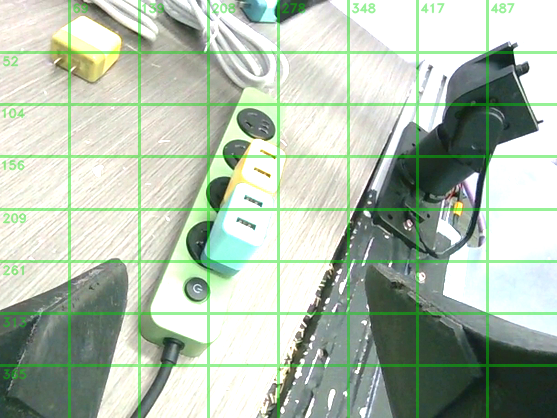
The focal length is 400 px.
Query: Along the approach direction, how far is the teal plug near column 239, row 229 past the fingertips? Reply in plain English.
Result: The approach-axis offset between the TCP and the teal plug near column 239, row 229 is 2.3 inches.
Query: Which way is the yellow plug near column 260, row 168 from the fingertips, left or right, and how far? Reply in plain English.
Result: The TCP must translate sideways to align with the yellow plug near column 260, row 168, by 0.3 inches right.
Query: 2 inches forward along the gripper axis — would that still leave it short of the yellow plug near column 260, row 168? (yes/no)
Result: yes
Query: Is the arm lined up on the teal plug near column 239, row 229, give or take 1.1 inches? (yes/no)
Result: no
